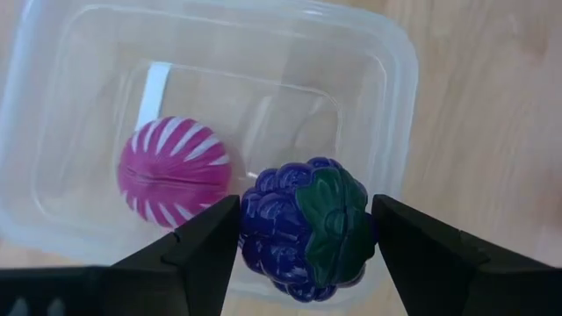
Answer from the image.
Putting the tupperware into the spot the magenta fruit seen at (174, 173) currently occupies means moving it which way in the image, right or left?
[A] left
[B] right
A
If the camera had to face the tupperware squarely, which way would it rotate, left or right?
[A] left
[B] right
B
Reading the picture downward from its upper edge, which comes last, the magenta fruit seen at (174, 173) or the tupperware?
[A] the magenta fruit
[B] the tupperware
A
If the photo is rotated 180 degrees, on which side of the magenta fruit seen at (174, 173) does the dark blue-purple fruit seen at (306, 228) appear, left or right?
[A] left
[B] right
A
